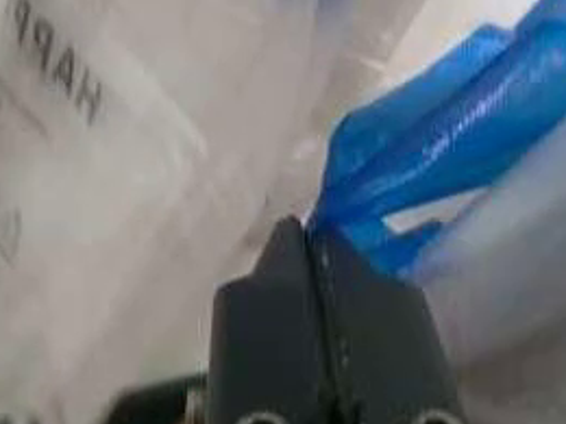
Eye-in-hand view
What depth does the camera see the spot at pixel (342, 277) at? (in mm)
about 127 millimeters
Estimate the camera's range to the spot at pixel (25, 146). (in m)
about 0.329 meters
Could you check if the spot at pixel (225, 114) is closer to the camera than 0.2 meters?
no
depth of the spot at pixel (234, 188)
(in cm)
about 30.1 centimeters
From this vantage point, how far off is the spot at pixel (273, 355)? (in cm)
about 10.9 centimeters
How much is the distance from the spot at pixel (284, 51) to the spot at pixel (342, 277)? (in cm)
about 16.1 centimeters
